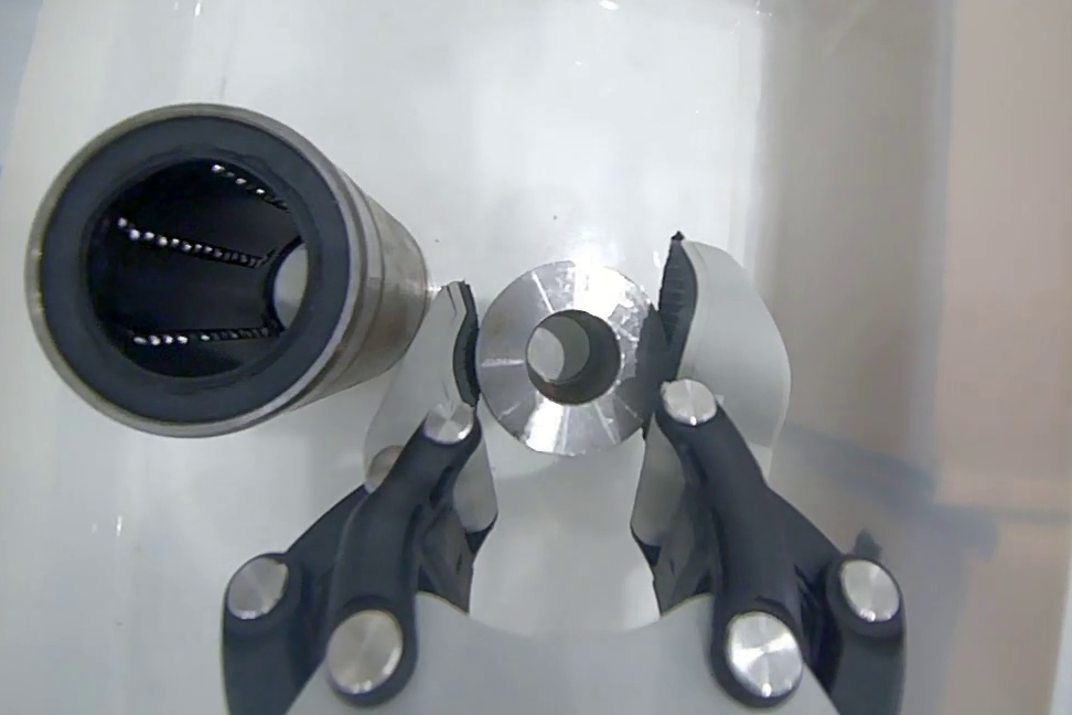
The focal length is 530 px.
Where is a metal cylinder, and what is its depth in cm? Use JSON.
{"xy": [213, 279], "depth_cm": 11.2}
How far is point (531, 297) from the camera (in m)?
0.11
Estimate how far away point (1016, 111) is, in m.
0.08
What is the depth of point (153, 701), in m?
0.14
